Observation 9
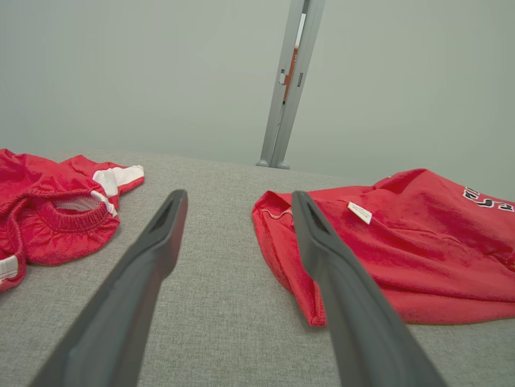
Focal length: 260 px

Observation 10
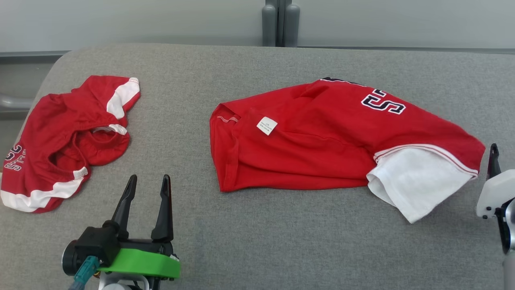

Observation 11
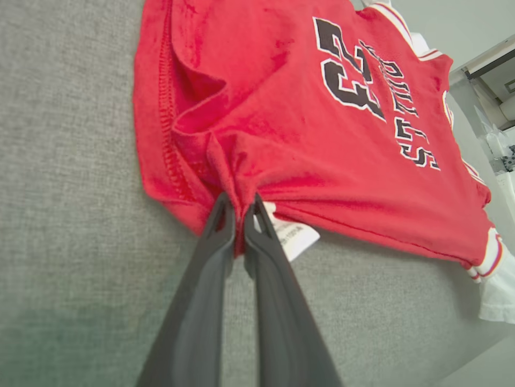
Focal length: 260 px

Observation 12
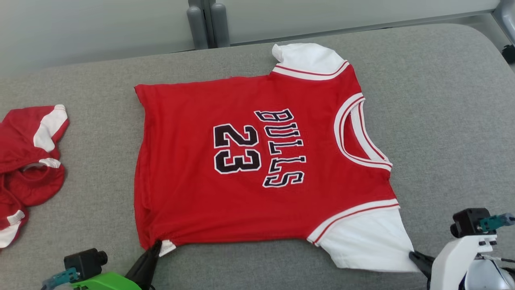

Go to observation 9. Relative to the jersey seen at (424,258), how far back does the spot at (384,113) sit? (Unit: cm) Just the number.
49.1

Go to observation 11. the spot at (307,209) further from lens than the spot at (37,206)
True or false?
true

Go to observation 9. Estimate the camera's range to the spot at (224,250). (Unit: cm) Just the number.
26.6

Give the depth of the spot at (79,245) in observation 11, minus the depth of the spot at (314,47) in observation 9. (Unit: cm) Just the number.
-57.3

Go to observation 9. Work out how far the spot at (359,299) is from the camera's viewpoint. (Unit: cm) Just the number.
6.8

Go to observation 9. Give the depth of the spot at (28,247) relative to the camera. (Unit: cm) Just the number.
20.3

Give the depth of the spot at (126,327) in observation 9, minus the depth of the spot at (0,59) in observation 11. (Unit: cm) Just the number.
-2.4

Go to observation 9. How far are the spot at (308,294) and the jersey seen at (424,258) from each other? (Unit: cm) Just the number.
13.7

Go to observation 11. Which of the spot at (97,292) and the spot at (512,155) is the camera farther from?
spot at (512,155)

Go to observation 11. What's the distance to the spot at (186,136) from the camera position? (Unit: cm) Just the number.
11.1

